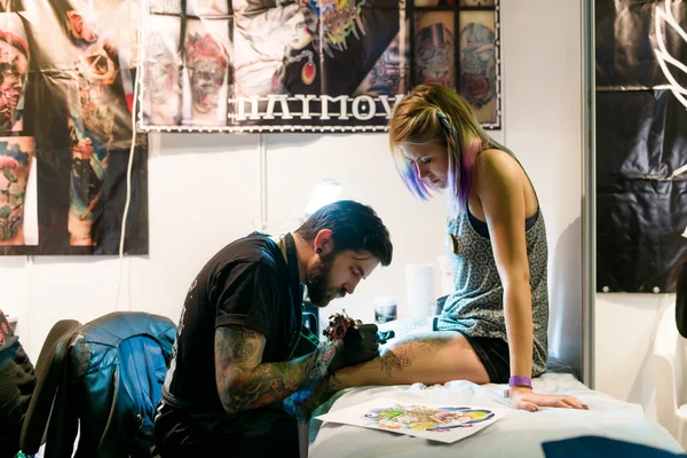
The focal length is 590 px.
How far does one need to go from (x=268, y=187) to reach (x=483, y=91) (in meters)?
1.01

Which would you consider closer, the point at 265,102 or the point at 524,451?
the point at 524,451

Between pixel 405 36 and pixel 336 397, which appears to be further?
pixel 405 36

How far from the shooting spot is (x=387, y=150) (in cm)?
258

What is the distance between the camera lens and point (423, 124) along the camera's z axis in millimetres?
1555

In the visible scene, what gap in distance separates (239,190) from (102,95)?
0.72 metres

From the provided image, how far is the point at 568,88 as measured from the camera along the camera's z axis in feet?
8.20

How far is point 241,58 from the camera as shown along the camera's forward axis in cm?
254

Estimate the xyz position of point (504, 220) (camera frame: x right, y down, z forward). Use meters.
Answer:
(0.39, -0.02, 1.46)

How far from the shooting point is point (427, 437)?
1.06 metres

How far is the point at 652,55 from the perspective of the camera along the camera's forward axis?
223 cm

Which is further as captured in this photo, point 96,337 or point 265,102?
point 265,102

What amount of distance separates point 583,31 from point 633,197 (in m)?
0.64

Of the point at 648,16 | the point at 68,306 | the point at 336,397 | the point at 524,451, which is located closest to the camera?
the point at 524,451

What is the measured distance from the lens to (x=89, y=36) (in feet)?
8.48

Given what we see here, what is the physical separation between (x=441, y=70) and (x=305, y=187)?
0.76 m

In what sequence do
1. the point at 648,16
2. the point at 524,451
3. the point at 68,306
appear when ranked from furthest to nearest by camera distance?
1. the point at 68,306
2. the point at 648,16
3. the point at 524,451

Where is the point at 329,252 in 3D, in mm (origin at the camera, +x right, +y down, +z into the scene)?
(-35, 58, 1465)

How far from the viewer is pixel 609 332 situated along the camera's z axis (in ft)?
7.40

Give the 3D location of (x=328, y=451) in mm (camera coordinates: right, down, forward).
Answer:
(-29, 414, 1105)

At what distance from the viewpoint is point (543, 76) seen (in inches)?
98.8

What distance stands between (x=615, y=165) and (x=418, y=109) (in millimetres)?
1051

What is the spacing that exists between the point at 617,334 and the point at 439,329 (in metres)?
0.93
